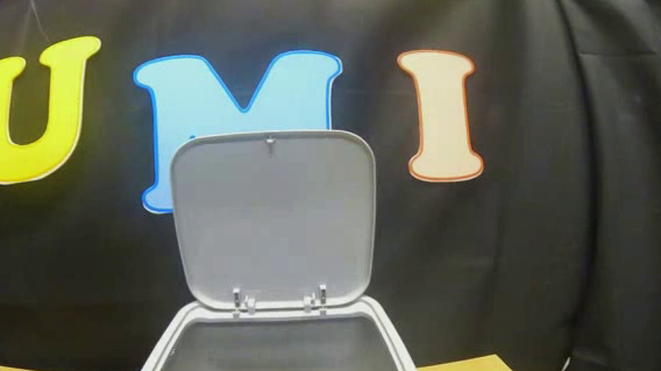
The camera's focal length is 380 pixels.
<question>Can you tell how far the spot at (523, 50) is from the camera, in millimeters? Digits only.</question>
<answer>745</answer>
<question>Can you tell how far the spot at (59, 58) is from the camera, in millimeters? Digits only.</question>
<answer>522</answer>
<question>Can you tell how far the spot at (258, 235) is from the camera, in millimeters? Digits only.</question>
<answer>364</answer>
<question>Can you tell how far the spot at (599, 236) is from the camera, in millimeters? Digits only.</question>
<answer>688</answer>
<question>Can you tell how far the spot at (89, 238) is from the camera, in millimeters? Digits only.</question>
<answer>548</answer>
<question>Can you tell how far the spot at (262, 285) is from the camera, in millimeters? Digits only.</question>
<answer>374</answer>
